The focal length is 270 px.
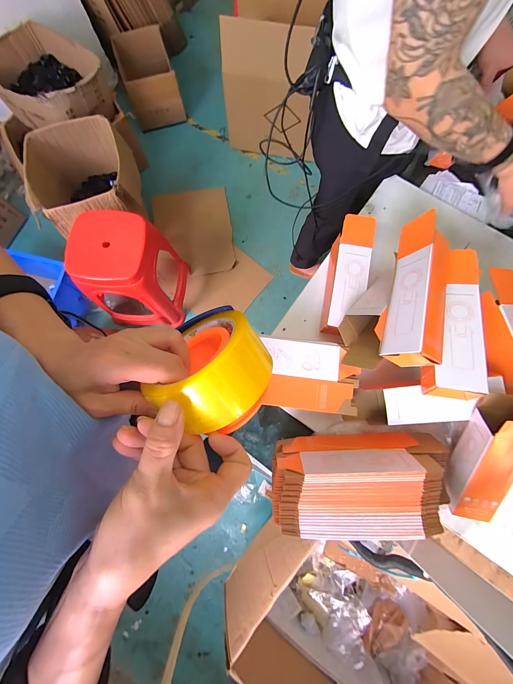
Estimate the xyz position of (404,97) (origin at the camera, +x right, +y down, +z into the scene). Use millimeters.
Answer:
(200, -330, 365)

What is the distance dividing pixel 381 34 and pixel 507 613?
0.736 meters

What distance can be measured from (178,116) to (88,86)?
1.798 ft

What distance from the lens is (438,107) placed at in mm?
359

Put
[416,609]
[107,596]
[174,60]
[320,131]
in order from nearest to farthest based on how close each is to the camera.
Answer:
1. [107,596]
2. [320,131]
3. [416,609]
4. [174,60]

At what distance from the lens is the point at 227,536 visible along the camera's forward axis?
1128 mm

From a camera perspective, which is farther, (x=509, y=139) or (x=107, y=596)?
(x=509, y=139)

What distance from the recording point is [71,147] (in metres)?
1.211

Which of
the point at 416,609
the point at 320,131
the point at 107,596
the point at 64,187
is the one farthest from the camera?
the point at 64,187

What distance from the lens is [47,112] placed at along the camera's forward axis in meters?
1.167

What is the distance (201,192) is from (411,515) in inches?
64.52

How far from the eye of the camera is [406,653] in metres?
0.869

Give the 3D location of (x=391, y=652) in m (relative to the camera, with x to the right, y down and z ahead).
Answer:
(0.444, 1.018, 0.886)

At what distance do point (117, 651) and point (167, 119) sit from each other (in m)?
2.490

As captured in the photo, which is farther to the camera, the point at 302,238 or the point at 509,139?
the point at 302,238

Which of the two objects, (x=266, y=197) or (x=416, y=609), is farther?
(x=266, y=197)

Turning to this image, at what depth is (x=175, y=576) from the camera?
109.4 centimetres

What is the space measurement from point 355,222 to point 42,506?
61.8cm

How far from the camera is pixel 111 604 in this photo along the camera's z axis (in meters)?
0.154

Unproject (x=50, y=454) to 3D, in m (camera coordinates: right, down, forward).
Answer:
(-0.135, 0.074, 0.176)

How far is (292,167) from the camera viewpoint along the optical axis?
1484mm

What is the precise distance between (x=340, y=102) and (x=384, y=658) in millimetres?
1580

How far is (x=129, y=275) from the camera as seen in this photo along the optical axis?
95.0 centimetres
